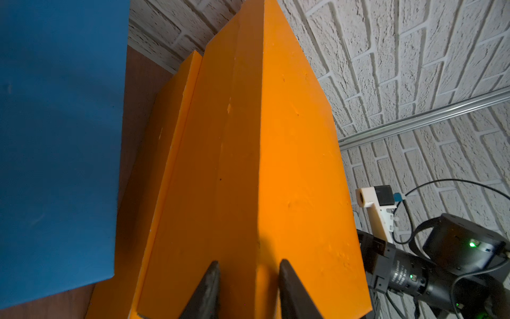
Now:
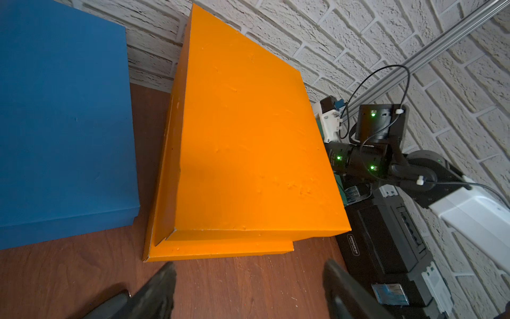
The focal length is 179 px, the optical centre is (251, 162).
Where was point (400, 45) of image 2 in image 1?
[399, 106]
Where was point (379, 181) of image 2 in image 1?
moved
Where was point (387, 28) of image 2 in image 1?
[399, 88]
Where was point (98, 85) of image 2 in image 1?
[71, 32]
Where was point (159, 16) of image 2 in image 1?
out of view
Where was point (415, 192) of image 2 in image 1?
moved
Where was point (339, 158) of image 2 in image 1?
moved
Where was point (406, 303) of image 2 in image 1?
out of view
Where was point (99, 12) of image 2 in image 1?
out of view
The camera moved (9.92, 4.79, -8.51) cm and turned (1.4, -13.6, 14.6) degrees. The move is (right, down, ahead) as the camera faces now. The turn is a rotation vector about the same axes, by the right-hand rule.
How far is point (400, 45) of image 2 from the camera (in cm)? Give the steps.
Match in image 1: (399, 106)
Lens distortion: small, but non-square pixels can throw off triangulation
Depth by eye ≈ 57.1 cm
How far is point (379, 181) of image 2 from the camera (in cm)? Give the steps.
Match in image 1: it moved, so can't triangulate
Depth by eye ≈ 33.0 cm
